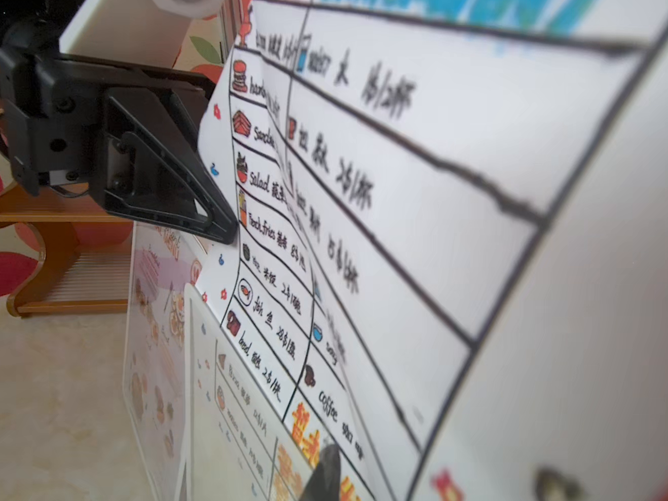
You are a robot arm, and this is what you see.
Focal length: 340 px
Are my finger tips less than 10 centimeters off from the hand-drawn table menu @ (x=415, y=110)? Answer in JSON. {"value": true}
